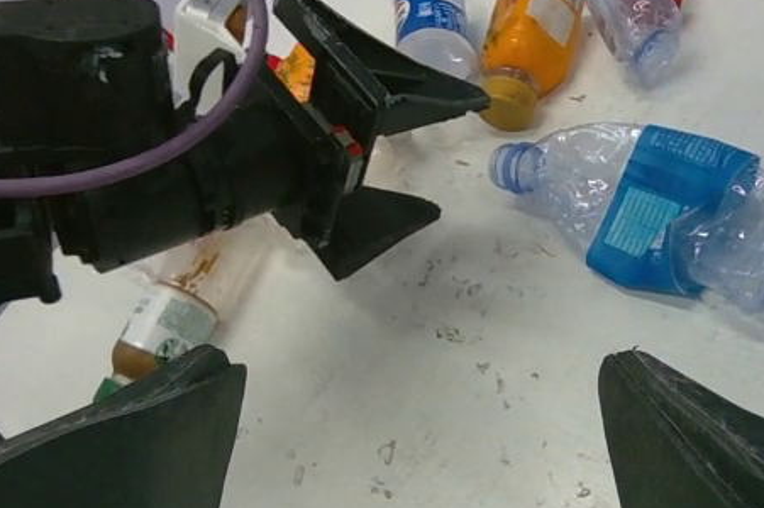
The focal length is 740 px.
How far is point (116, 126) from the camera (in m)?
0.30
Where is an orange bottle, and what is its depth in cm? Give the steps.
Position in the image: (531, 43)
Endpoints: (488, 33), (573, 57)
Apparent span = √((573 - 488)² + (57 - 33)²) = 88 px
True span ≈ 6.1 cm
Distance from the camera = focal length · true span / apparent span = 740 · 6.1 / 88 = 51.3 cm
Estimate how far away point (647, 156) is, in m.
0.40
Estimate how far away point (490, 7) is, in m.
0.62
